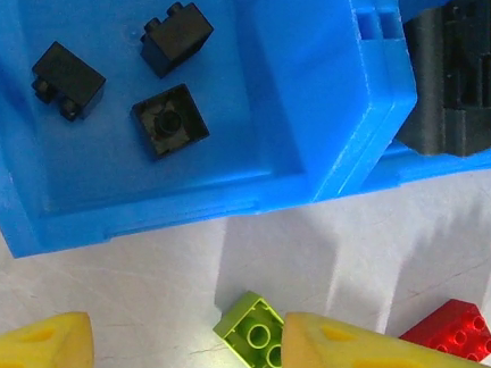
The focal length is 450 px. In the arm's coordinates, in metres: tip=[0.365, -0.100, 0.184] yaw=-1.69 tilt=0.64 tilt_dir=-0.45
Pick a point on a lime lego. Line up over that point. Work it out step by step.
Lime lego: at (256, 331)
Where the gripper would land: (117, 273)
Error right in the image ≈ 0.076 m
Error up in the image ≈ -0.032 m
Image right, in the arm's axes = (cos(yaw), sin(yaw)) = (cos(-1.69), sin(-1.69)) = (-0.119, -0.993)
Image up, in the arm's axes = (-sin(yaw), cos(yaw)) = (0.993, -0.119)
Move = error right × image right + error up × image up = 0.076 × (-0.119, -0.993) + (-0.032) × (0.993, -0.119) = (-0.041, -0.072) m
Target = tip + move = (0.365, -0.100) + (-0.041, -0.072) = (0.324, -0.172) m
Distance to move = √((-0.041)² + (-0.072)²) = 0.083 m
Lined up before moving (within 0.02 m)? 0.083 ≥ 0.02, so no
